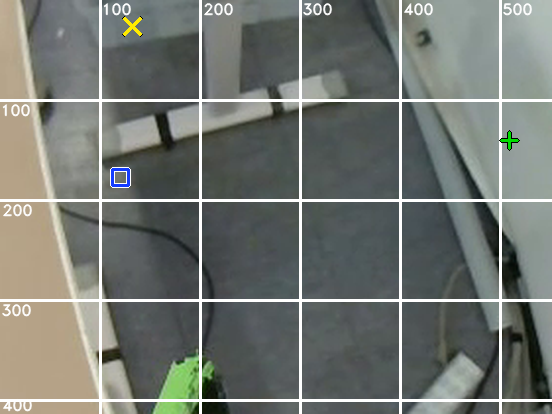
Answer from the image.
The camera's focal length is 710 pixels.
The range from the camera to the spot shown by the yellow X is 1.38 m.
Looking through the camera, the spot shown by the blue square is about 1.35 m away.
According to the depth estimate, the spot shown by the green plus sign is 1.18 m from the camera.
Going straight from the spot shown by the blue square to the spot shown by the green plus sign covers 0.72 m.
